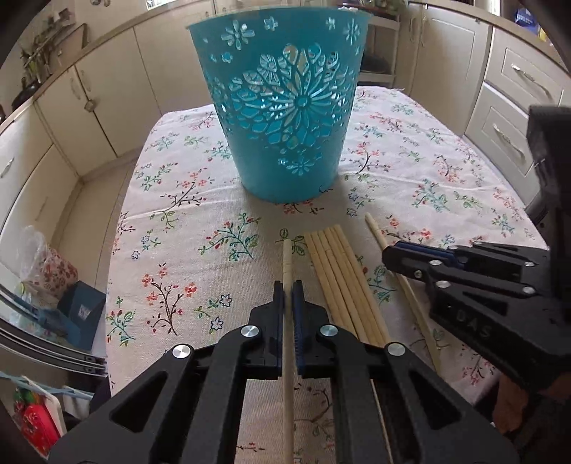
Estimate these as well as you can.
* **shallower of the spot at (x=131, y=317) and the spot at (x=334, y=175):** spot at (x=131, y=317)
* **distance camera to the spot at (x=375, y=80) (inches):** 29.0
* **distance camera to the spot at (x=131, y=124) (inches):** 33.4
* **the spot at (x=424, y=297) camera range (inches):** 5.4
